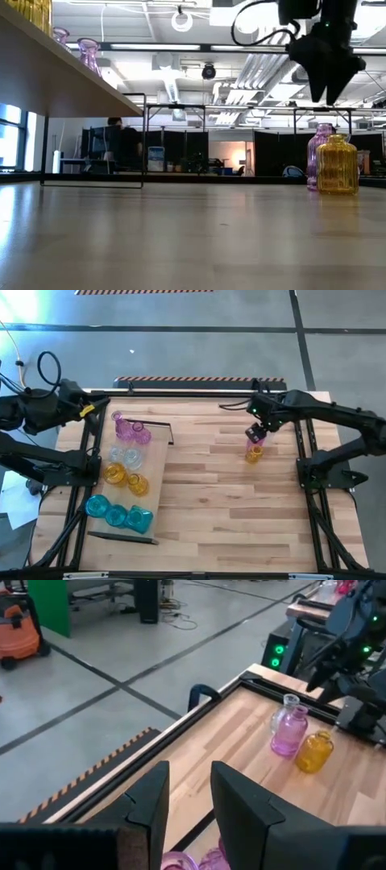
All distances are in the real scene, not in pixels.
[INFO] range the point at (277,661) to the point at (43,613): 2.81 m.
[INFO] the point at (277,661)/the point at (229,723) farther from lens: The point at (277,661).
[INFO] farther target (the point at (0,674), the point at (155,758)): The point at (0,674).
[INFO] distance from the point at (80,678) to the point at (155,758): 2.11 m.
